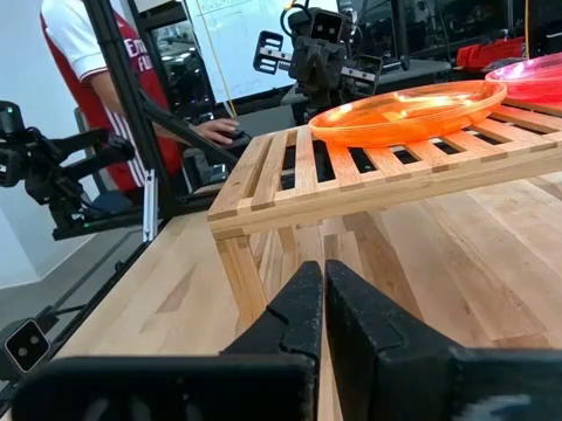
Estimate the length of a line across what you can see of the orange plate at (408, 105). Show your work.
Physical span ~ 13.8 cm
Edges: (314, 134), (505, 96)
Apparent span = sqrt((505 - 314)**2 + (134 - 96)**2) = 195 px
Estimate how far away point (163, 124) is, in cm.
73.5
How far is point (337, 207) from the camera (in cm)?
22.8
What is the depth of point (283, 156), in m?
0.342
